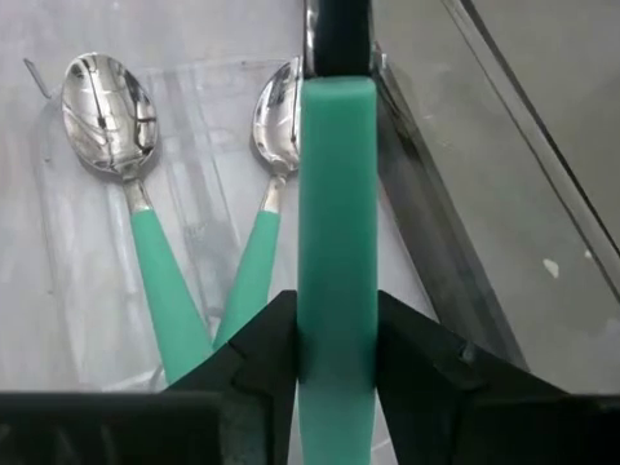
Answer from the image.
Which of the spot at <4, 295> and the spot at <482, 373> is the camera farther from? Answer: spot at <4, 295>
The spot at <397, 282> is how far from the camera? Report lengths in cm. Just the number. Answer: 18.3
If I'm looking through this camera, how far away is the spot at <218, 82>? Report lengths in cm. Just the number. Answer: 21.4
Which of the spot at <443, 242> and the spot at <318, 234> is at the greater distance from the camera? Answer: spot at <443, 242>
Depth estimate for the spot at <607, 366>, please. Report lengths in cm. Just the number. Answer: 18.9
